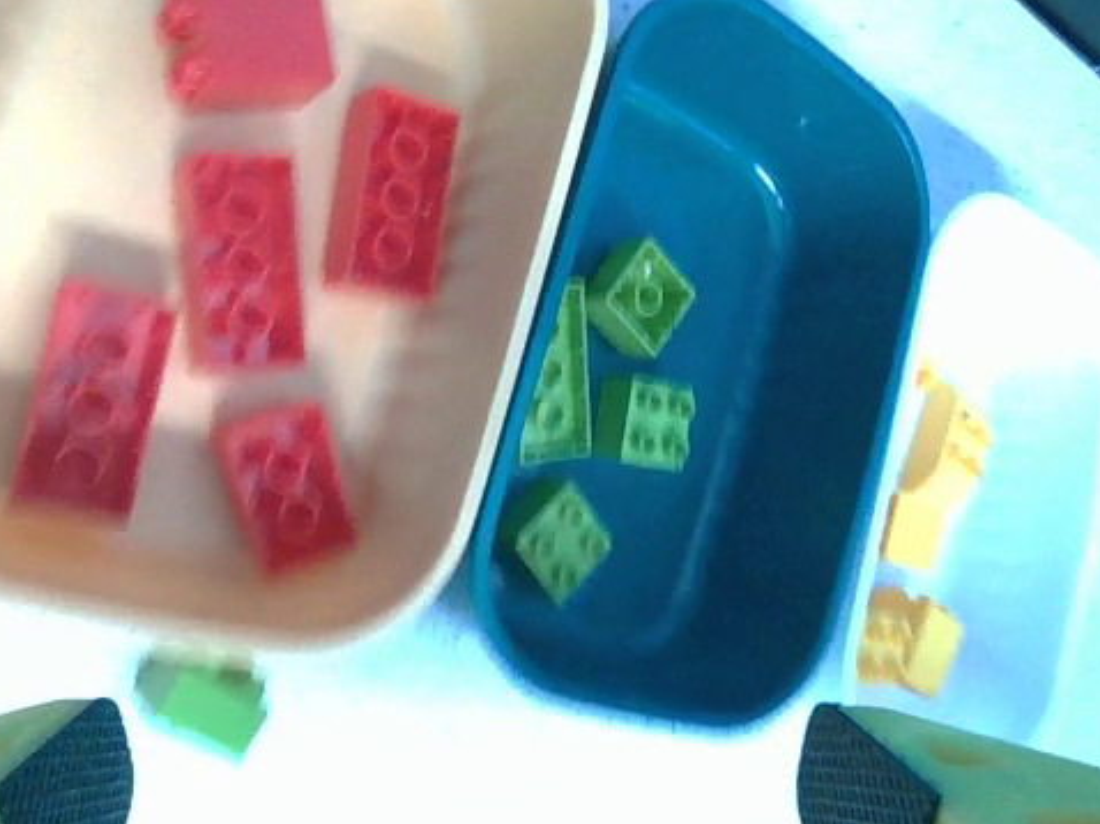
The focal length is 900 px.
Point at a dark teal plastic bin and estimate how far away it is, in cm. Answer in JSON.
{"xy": [820, 284], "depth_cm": 37.8}
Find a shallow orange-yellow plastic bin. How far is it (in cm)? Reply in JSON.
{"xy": [12, 102], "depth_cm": 24.9}
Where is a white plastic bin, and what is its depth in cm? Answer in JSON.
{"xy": [1039, 304], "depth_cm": 43.9}
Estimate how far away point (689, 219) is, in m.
0.372
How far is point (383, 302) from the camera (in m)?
0.307
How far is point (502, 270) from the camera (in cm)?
27.3
